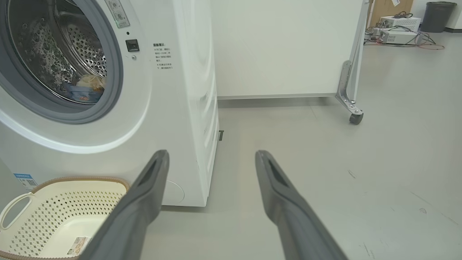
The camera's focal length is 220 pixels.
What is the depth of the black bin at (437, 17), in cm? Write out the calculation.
Real size ≈ 27.2 cm
Edges: (434, 32), (442, 1)
Size in the image = √((442 − 434)² + (32 − 1)²) = 32 px
Distance = focal length × real size / size in the image = 220 × 27.2 / 32 = 187.0 cm
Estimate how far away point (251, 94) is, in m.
1.112
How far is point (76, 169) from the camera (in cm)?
60.8
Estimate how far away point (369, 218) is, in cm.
59.5
